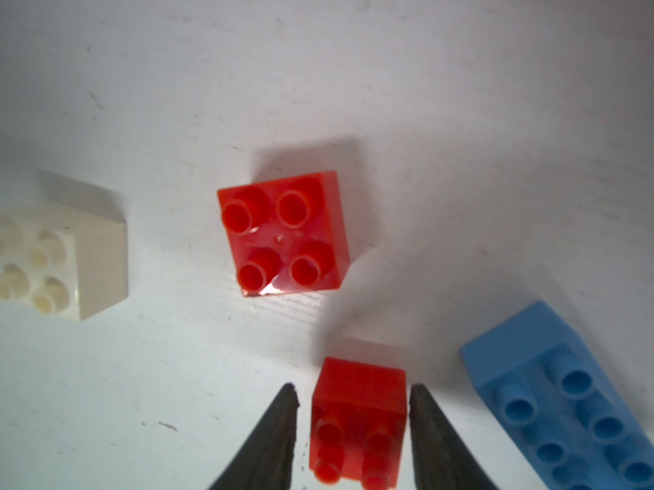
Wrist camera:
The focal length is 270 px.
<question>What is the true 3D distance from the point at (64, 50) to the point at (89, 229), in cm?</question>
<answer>5.4 cm.</answer>
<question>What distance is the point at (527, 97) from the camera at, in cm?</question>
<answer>7.4 cm.</answer>
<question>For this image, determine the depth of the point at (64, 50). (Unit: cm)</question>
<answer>9.6 cm.</answer>
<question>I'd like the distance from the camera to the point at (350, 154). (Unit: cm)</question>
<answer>8.7 cm.</answer>
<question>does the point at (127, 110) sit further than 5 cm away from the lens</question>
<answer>Yep.</answer>
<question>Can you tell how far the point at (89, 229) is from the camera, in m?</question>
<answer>0.100 m.</answer>
